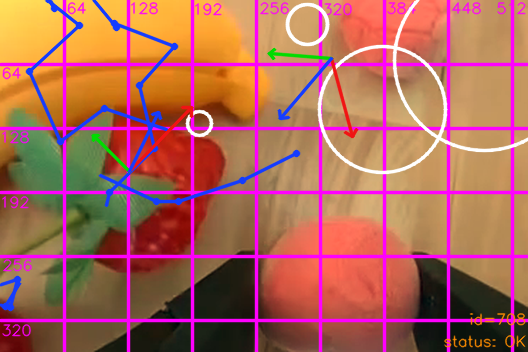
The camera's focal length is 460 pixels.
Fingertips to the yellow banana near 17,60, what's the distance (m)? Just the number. 0.078
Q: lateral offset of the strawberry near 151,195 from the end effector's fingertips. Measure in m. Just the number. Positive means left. 0.034
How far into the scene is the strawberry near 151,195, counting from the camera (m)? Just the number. 0.078
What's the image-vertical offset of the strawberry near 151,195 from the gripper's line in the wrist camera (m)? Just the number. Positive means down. -0.028
